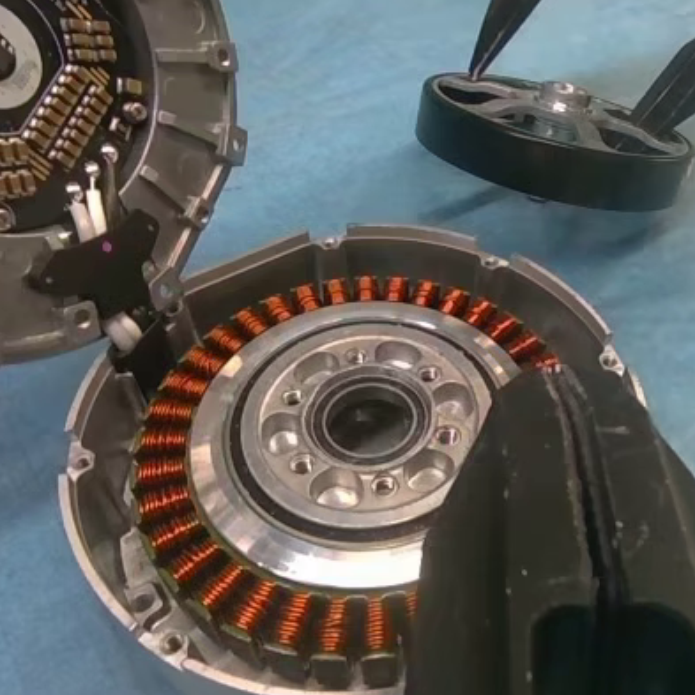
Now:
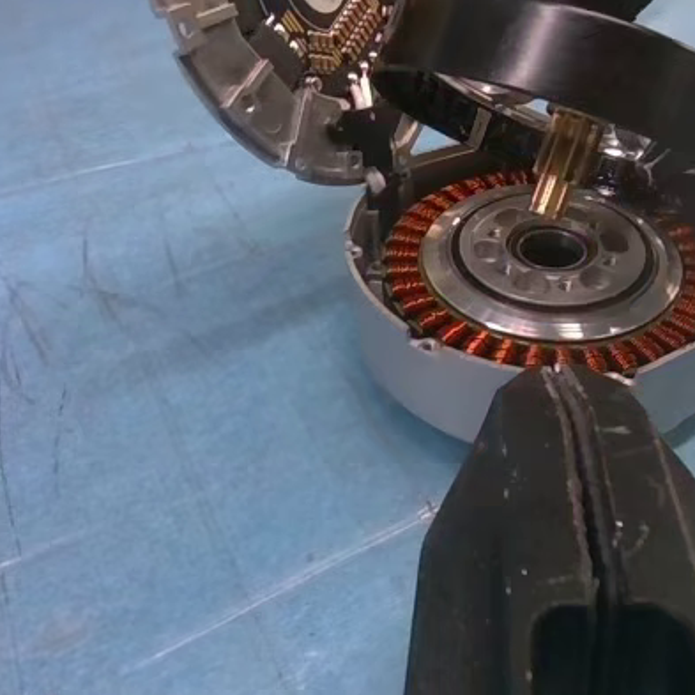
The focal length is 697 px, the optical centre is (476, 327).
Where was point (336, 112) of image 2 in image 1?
[42, 254]
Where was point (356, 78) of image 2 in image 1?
[79, 191]
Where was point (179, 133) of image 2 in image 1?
out of view
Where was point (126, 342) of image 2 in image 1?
out of view
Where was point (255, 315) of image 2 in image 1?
out of view
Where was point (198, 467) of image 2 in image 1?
out of view
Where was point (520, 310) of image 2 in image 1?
[324, 548]
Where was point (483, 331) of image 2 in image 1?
[270, 592]
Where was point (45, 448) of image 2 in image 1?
out of view
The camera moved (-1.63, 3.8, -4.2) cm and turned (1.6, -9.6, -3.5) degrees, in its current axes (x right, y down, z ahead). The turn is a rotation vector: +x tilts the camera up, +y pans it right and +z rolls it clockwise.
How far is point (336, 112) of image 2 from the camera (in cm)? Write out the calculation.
Same point in image 1: (42, 254)
Lens distortion: too large to triangulate
Depth by eye ≈ 16.0 cm
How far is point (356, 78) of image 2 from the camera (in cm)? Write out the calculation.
Same point in image 1: (79, 191)
Lens distortion: small
Corrected for the turn = (79, 191) rotated by (-1.6, 9.6, 3.5) degrees = (230, 202)
Shift in x = 230 - 356 = -126 px
Pixels from centre = 230 - 476 = -246 px
Depth = (focal length * move right - pixels from centre * move ahead) / shift = (697 * (-1.63) - (-246) * (-4.2)) / (-126) = (-1136.11 - 1033.2) / (-126) = -2169.31 / (-126) = 17.2 cm
